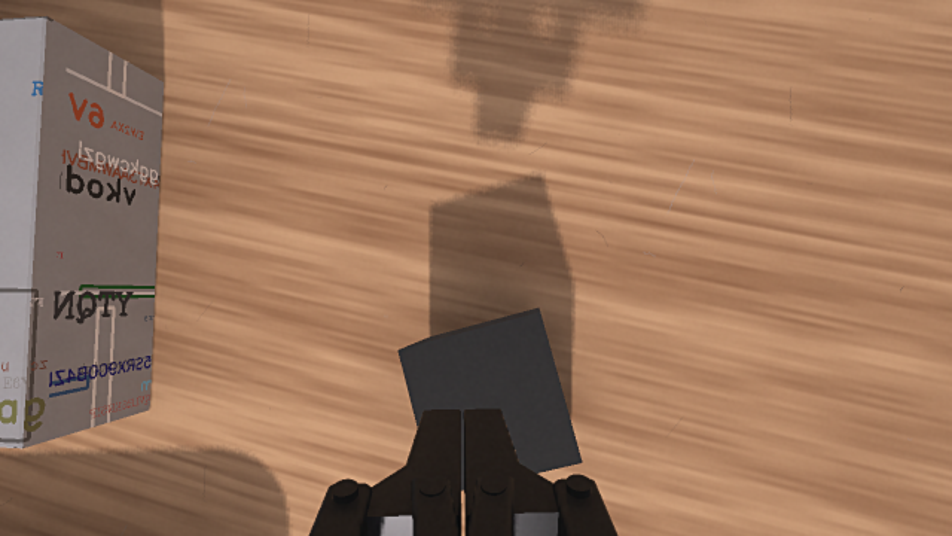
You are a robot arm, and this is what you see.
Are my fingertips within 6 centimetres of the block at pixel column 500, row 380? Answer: Yes.
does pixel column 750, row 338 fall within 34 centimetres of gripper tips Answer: Yes.
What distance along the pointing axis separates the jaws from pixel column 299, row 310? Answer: Around 10.8 centimetres.
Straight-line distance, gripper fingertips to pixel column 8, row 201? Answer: Around 18.7 centimetres.
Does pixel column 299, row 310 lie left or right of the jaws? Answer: Left.
